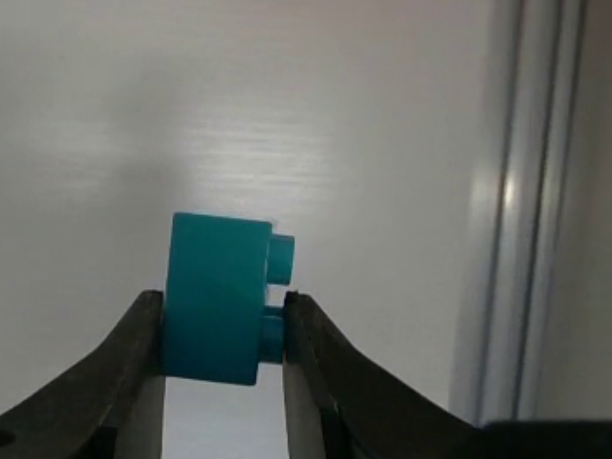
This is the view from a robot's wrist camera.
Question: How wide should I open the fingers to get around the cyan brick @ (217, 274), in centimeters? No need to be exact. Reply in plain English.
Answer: The cyan brick @ (217, 274) measures 2 centimeters across.

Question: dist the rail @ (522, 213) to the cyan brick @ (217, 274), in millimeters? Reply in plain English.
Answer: A straight line from the rail @ (522, 213) to the cyan brick @ (217, 274) would be 250 millimeters long.

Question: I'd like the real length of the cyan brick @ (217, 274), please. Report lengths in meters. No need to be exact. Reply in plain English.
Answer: Along its longest axis, the cyan brick @ (217, 274) measures 0.03 meters.

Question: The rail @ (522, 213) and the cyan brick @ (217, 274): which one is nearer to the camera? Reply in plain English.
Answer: Between the rail @ (522, 213) and the cyan brick @ (217, 274), the lens is nearest to the cyan brick.

